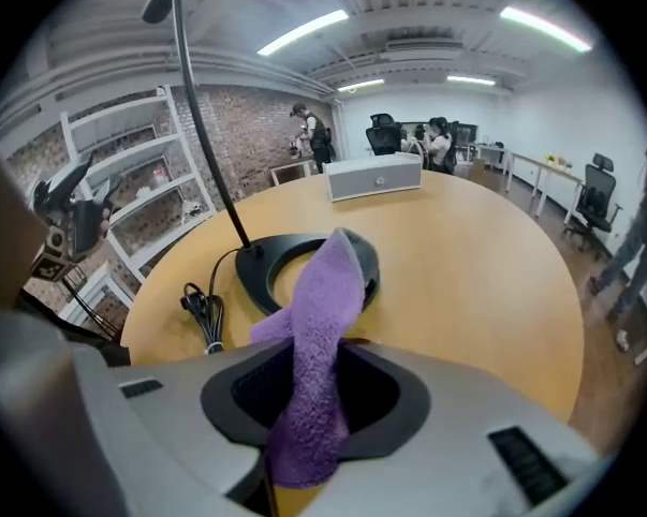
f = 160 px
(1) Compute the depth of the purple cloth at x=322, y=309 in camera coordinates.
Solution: 0.095 metres
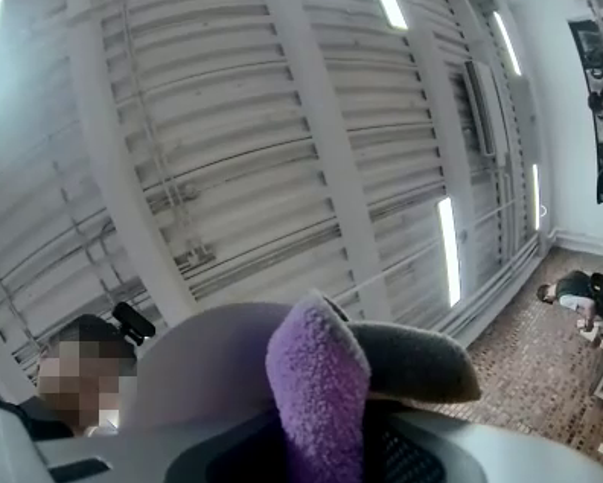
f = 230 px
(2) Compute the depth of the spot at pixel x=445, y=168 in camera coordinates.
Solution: 2.546 metres
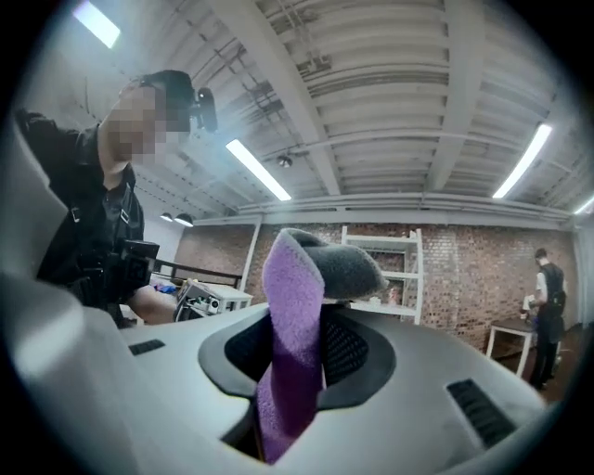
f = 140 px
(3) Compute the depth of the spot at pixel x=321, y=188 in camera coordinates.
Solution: 2.700 metres
